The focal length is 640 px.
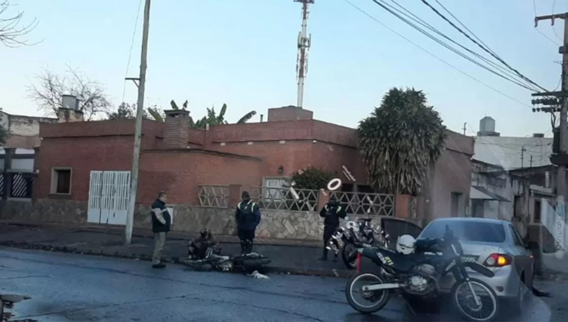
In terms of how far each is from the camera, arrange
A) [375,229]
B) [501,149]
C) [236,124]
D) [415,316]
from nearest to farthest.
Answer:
1. [415,316]
2. [375,229]
3. [236,124]
4. [501,149]

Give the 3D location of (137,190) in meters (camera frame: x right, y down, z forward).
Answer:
(-5.68, 1.13, 24.75)

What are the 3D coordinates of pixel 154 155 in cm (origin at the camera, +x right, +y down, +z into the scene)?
(-499, -23, 2450)

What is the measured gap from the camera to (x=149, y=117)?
5012 centimetres

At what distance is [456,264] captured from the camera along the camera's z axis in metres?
9.13

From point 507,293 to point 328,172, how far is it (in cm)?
1405

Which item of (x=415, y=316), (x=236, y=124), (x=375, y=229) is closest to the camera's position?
(x=415, y=316)

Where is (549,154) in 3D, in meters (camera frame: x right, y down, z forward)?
(21.17, -0.51, 50.94)

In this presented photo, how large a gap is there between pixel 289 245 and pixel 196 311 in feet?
36.0

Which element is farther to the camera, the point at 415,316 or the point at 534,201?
the point at 534,201

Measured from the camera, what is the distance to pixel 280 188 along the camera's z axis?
2241 centimetres

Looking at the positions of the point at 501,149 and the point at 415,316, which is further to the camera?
the point at 501,149

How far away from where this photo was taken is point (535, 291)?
12086 mm

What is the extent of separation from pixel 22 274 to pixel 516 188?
29.1 metres

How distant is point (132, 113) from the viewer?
53688mm

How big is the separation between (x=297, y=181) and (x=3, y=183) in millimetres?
16430

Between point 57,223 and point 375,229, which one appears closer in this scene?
point 375,229

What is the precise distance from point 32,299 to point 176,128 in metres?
15.5

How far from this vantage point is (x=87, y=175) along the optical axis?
27.1 m

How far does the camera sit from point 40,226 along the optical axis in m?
25.7

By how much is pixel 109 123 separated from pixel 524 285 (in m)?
20.1

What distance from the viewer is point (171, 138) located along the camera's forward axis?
24.9m

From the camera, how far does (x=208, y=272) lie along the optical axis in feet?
46.5
